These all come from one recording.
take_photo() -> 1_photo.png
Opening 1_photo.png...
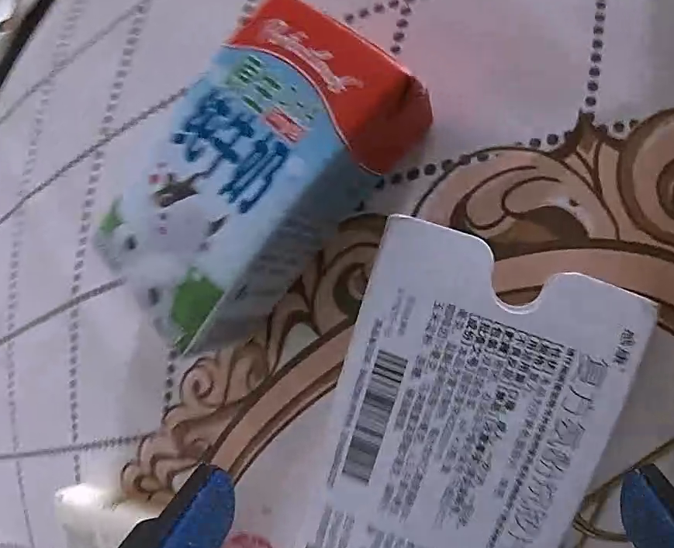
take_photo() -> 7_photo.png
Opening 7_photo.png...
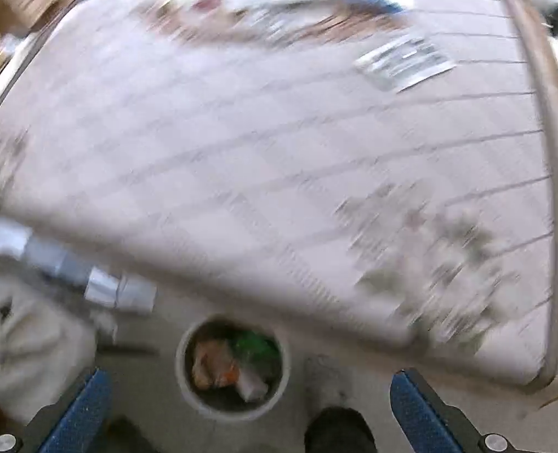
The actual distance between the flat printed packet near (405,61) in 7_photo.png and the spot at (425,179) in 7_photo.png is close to 16.4 centimeters.
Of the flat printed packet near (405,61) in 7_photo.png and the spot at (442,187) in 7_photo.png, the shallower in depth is the spot at (442,187) in 7_photo.png.
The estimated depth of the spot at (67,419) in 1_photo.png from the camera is 30.0 centimeters.
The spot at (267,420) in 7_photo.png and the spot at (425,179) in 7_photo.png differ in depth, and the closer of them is the spot at (425,179) in 7_photo.png.
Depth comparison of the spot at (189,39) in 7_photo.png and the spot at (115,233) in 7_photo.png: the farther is the spot at (189,39) in 7_photo.png.
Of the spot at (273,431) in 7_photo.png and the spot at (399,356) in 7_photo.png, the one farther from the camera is the spot at (273,431) in 7_photo.png.
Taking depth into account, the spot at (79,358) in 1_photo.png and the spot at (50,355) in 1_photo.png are 4.1 centimeters apart.
